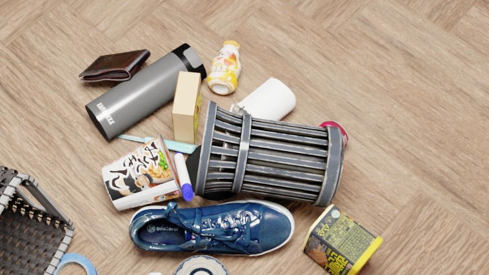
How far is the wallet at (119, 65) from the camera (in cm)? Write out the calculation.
Opposite edges: (79, 74), (143, 64)
True span parallel to the image plane ≈ 12.9 cm
Span in the image = √((143 − 79)² + (74 − 64)²) = 65 px
Focal length ≈ 590 px
Depth = focal length × true span / span in the image = 590 × 12.9 / 65 = 117.1 cm
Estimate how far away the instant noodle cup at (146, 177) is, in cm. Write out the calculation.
Opposite edges: (106, 190), (174, 165)
True span parallel to the image plane ≈ 13.3 cm
Span in the image = √((174 − 106)² + (190 − 165)²) = 72 px
Depth = focal length × true span / span in the image = 590 × 13.3 / 72 = 109.0 cm
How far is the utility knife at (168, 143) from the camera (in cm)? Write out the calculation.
Opposite edges: (119, 135), (194, 150)
True span parallel to the image plane ≈ 15.0 cm
Span in the image = √((194 − 119)² + (150 − 135)²) = 76 px
Depth = focal length × true span / span in the image = 590 × 15.0 / 76 = 116.4 cm
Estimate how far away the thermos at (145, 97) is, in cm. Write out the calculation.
Opposite edges: (95, 126), (199, 57)
True span parallel to the image plane ≈ 24.7 cm
Span in the image = √((199 − 95)² + (126 − 57)²) = 125 px
Depth = focal length × true span / span in the image = 590 × 24.7 / 125 = 116.6 cm
